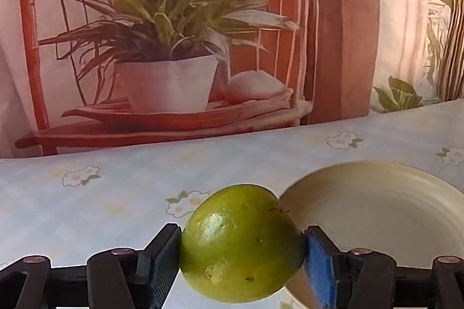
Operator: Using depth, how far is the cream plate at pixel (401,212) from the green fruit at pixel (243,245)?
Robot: 0.272 m
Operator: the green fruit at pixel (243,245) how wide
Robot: 0.043 m
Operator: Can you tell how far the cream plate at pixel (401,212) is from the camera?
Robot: 0.350 m
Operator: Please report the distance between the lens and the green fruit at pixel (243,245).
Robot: 0.126 m
